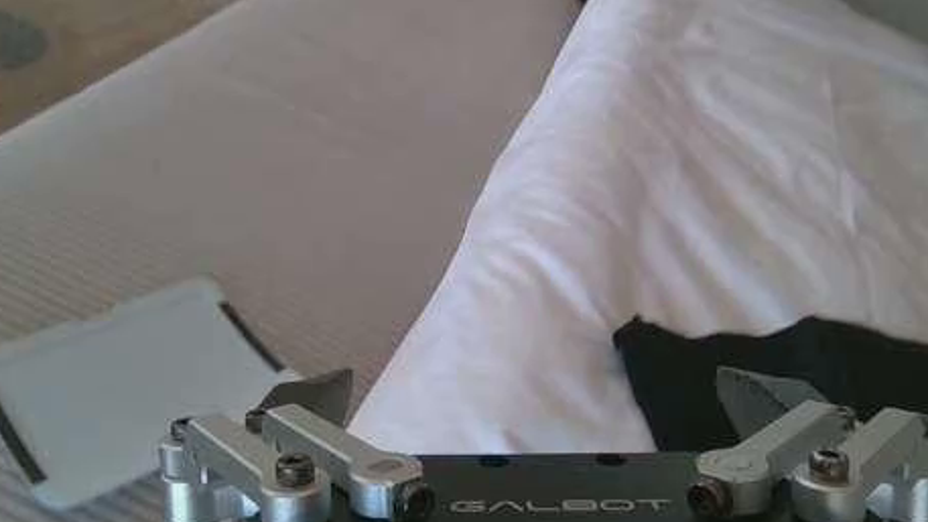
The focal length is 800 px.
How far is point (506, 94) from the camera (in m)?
1.176
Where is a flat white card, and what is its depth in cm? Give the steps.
Pixel: (116, 384)
Edge pixels: (3, 440), (250, 332)
Span in the image = sqrt((250 - 3)**2 + (440 - 332)**2) = 270 px
Real span ~ 18.5 cm
Distance = focal length * real span / span in the image = 800 * 18.5 / 270 = 54.8 cm
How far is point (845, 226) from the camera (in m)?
0.807
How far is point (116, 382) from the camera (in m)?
0.577
